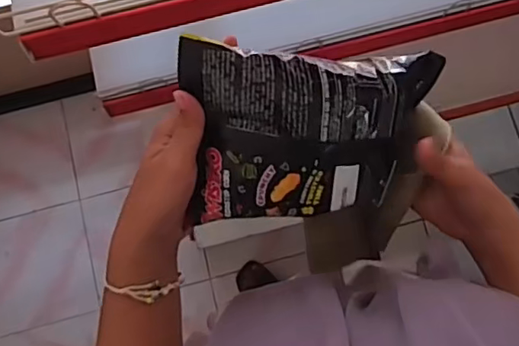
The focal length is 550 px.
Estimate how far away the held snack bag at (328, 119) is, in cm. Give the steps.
Endpoints: (177, 65), (445, 65)
True size ≈ 20.1 cm
Apparent size = 445 − 177 = 268 px
Distance from the camera = focal length × true size ÷ apparent size = 550 × 20.1 ÷ 268 = 41.2 cm
